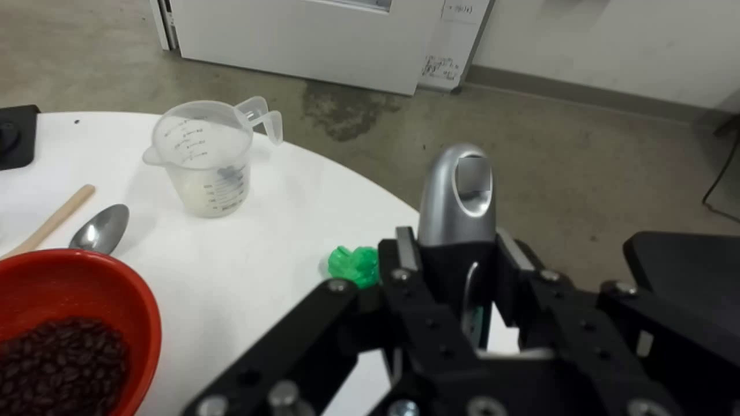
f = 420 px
Determine the additional camera distance of the spot at pixel (330, 155) over the spot at pixel (456, 253).
1.43 m
Of the spot at pixel (506, 41) and the spot at pixel (382, 368), which lies nearer to the camera?
The spot at pixel (382, 368)
The spot at pixel (407, 70) vs the spot at pixel (413, 359), which is nearer the lens?
The spot at pixel (413, 359)
